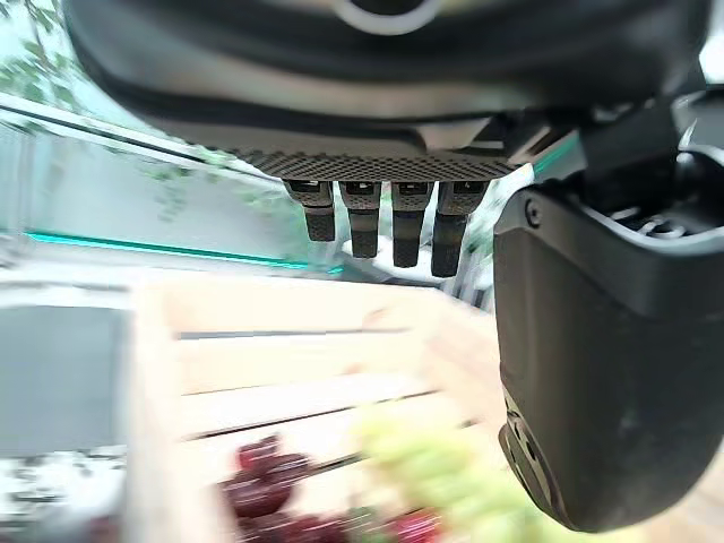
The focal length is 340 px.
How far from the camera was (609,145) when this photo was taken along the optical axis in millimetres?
57

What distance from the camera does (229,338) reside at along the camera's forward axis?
0.344 m

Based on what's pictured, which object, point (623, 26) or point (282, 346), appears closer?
point (623, 26)

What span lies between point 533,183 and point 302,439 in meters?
0.306

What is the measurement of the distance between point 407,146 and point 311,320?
0.351 metres

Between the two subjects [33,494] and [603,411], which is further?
[33,494]

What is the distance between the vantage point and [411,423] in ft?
1.051

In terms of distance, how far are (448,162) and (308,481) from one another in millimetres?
276

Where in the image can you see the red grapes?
(266, 475)

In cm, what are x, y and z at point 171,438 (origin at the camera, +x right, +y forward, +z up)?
(-8.8, 14.3, -6.4)

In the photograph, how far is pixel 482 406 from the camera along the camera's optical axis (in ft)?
1.400

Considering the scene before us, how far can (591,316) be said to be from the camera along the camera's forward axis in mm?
63

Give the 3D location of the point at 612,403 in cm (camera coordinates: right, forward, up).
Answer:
(4.3, 6.5, -2.3)

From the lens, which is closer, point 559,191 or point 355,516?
point 559,191

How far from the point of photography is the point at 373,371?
45.3cm

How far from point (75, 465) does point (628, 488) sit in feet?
1.092

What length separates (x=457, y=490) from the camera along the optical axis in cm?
26.6

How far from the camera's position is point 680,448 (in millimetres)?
63
